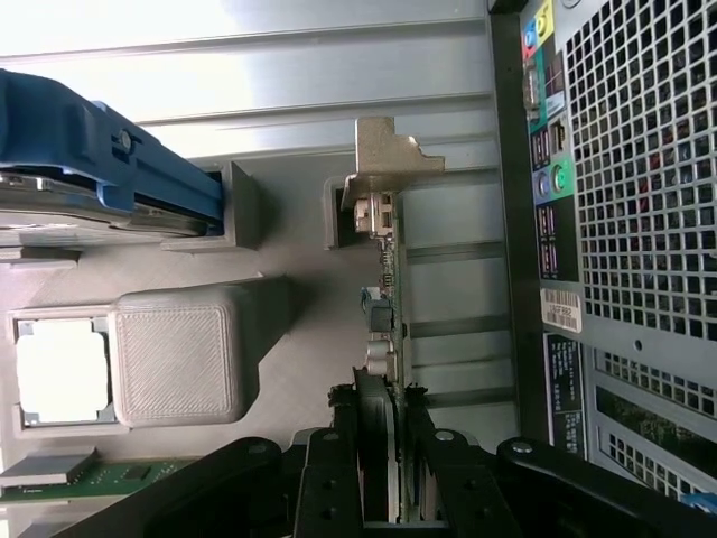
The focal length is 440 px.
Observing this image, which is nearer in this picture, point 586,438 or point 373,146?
point 373,146

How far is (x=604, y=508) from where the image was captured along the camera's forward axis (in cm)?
8.2

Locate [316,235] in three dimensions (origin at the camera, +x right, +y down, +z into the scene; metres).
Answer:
(-0.021, -0.020, 0.232)

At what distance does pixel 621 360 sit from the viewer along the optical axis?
0.193 meters

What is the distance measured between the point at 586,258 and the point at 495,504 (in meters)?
0.134

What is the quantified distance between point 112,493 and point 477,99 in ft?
0.878

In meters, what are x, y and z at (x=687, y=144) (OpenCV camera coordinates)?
(0.092, -0.036, 0.122)

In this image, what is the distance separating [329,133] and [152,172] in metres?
0.128

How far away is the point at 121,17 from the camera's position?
0.233m

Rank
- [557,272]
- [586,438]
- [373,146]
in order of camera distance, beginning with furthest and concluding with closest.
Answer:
[586,438], [557,272], [373,146]

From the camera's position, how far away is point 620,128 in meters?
0.149

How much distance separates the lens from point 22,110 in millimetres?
74

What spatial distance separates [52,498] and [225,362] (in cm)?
18.1

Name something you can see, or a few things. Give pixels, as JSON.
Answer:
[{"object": "gpu", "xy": [389, 286]}]

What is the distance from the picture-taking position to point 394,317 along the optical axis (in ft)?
0.498

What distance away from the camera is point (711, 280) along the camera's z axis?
0.384 ft

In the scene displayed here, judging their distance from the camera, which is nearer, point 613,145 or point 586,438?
point 613,145

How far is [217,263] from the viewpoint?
0.231 metres
